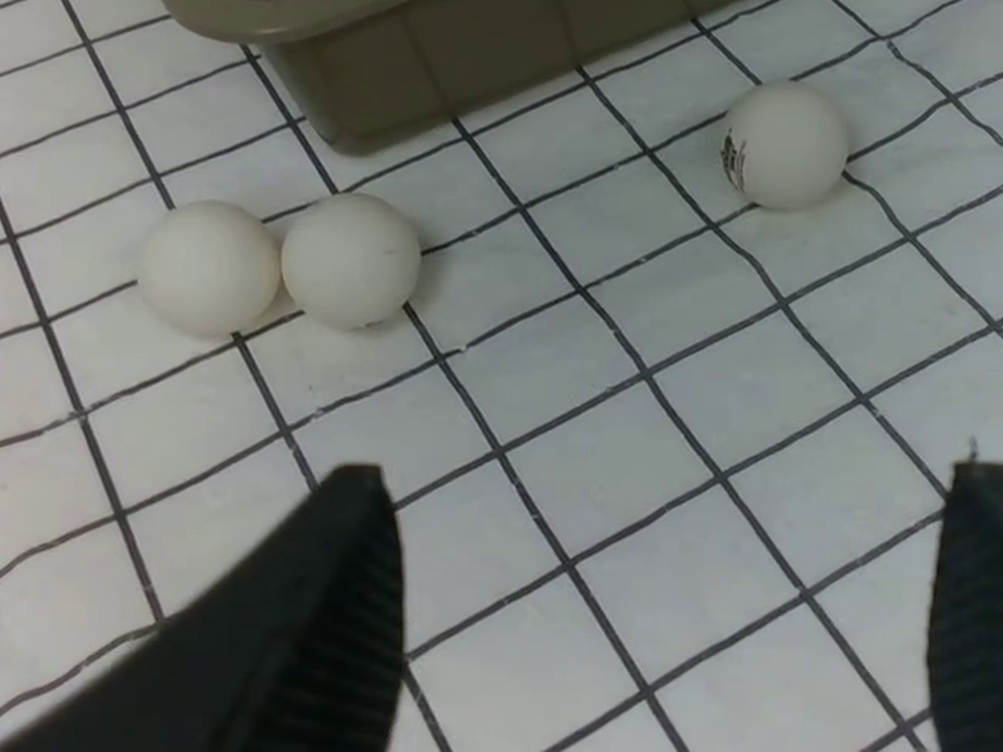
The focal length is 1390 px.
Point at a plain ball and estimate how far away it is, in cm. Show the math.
Pixel: (207, 267)
Edges: (149, 238), (271, 300)
Span in the image = sqrt((271 - 149)^2 + (300 - 238)^2) = 137 px
Physical span ≈ 3.9 cm
Distance = focal length * physical span / span in the image = 1390 * 3.9 / 137 = 39.6 cm
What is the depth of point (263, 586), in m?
0.092
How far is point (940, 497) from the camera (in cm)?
38.0
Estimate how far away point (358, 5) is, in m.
0.388
